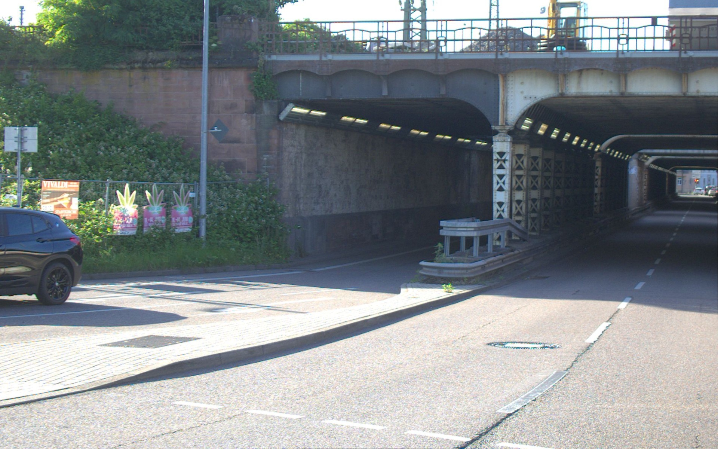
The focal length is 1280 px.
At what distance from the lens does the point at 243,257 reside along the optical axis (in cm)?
3155

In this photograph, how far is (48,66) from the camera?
1441 inches

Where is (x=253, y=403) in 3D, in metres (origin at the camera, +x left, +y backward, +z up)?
(0.82, -10.17, -1.45)

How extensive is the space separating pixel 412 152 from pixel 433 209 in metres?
4.19

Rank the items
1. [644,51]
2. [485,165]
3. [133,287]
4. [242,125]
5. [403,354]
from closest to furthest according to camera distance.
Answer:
[403,354]
[133,287]
[644,51]
[242,125]
[485,165]

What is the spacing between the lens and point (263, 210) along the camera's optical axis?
111 feet

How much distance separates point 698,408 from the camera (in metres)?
10.5

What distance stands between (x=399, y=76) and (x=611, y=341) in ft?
64.4

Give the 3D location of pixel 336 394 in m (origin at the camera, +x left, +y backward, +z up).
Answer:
(0.16, -10.68, -1.44)

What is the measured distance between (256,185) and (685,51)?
38.3ft

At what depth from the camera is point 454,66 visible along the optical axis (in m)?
33.9

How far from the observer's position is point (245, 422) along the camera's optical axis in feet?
30.2

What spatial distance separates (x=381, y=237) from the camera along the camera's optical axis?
4448 centimetres

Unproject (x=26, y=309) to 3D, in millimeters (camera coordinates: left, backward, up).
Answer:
(4962, -19284, -1346)

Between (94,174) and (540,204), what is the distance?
14.7 metres

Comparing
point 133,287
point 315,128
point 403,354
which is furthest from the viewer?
point 315,128

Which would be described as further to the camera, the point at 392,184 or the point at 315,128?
the point at 392,184

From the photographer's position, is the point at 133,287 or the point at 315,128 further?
the point at 315,128

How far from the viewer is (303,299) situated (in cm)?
2277

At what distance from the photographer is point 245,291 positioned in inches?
971

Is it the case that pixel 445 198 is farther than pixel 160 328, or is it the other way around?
pixel 445 198

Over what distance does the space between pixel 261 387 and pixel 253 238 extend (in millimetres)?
22713

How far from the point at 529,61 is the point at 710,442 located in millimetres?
25162
